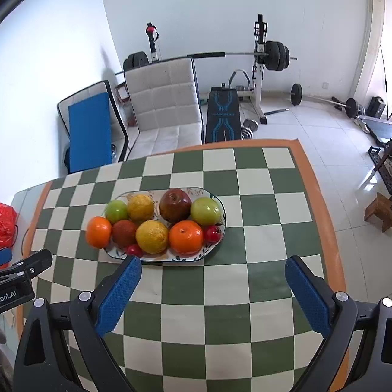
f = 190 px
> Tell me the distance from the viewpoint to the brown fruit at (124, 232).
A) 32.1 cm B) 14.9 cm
A) 32.1 cm
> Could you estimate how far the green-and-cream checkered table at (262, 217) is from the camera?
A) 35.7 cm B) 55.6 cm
A) 35.7 cm
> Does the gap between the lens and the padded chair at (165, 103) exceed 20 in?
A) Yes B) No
A) Yes
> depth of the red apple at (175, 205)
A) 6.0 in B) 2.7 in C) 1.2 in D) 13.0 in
D) 13.0 in
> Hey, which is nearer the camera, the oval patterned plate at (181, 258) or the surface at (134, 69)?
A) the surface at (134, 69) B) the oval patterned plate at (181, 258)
B) the oval patterned plate at (181, 258)
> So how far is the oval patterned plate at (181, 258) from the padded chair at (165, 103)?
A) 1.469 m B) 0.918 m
B) 0.918 m
